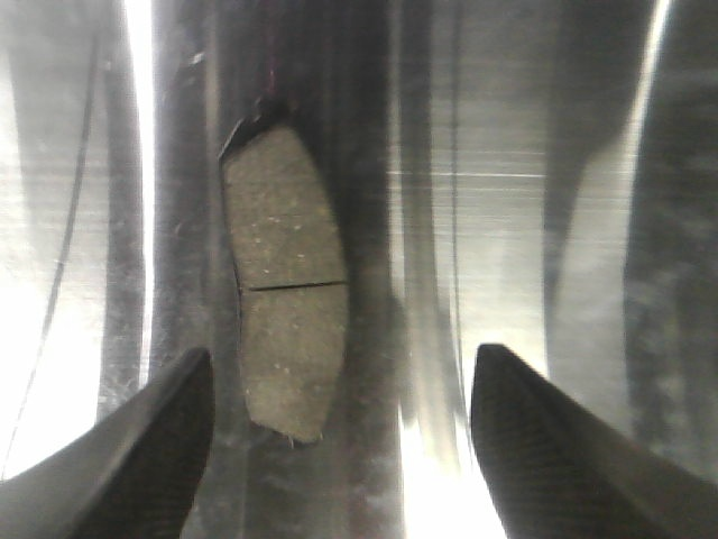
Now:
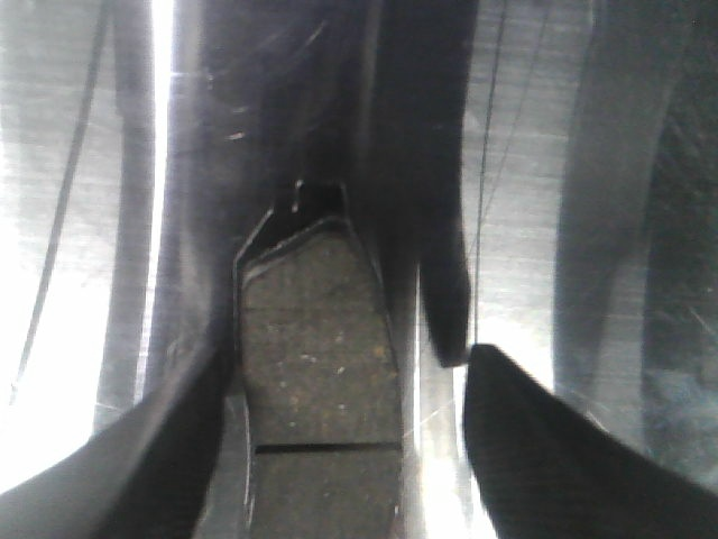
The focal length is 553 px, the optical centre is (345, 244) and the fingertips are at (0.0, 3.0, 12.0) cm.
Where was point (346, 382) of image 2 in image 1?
[302, 236]
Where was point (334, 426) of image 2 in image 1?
[297, 271]
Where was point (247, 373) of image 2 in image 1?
[231, 233]
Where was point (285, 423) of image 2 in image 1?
[261, 271]
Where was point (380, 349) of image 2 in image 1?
[323, 210]
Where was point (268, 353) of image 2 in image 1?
[245, 217]
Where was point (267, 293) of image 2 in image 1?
[240, 172]
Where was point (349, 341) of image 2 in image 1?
[301, 205]
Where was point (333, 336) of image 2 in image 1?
[290, 201]
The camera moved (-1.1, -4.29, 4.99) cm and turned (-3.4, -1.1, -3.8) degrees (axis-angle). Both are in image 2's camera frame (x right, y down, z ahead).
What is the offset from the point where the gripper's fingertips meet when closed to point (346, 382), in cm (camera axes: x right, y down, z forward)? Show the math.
Same point in image 1: (302, 236)
Lens distortion: small
With the camera's turn undone = (302, 236) rotated by (3.4, 1.1, 3.8) degrees = (314, 201)
Parallax in y = 201 - 382 = -181 px
Pixels from centre = 201 - 244 = -43 px
Depth = (focal length * move down - pixels from centre * move ahead) / parallax = (553 * (-4.29) - (-43) * 4.99) / (-181) = (-2372.37 - (-214.57)) / (-181) = -2157.8 / (-181) = 11.9 cm
Right of the camera = (x - centre x) * depth / focal length = (346 - 345) * 11.9 / 553 = 0.0 cm
Down from the camera = (y - centre y) * depth / focal length = (382 - 244) * 11.9 / 553 = 3.0 cm
Offset = (right, down, depth) - fingertips = (0.0, 3.0, 11.9) - (0.0, 3.0, 12.0) = (0.0, 0.0, -0.1) cm
Would closing now pinch that exact spot? yes
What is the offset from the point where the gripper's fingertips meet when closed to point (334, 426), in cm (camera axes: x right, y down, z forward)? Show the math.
Same point in image 1: (297, 271)
Lens distortion: small
With the camera's turn undone = (297, 271) rotated by (3.4, 1.1, 3.8) degrees = (307, 235)
Parallax in y = 235 - 426 = -191 px
Pixels from centre = 235 - 244 = -9 px
Depth = (focal length * move down - pixels from centre * move ahead) / parallax = (553 * (-4.29) - (-9) * 4.99) / (-191) = (-2372.37 - (-44.91)) / (-191) = -2327.46 / (-191) = 12.2 cm
Right of the camera = (x - centre x) * depth / focal length = (334 - 345) * 12.2 / 553 = -0.2 cm
Down from the camera = (y - centre y) * depth / focal length = (426 - 244) * 12.2 / 553 = 4.0 cm
Offset = (right, down, depth) - fingertips = (-0.2, 4.0, 12.2) - (0.0, 3.0, 12.0) = (-0.2, 1.0, 0.2) cm
Would closing now pinch that exact spot? yes
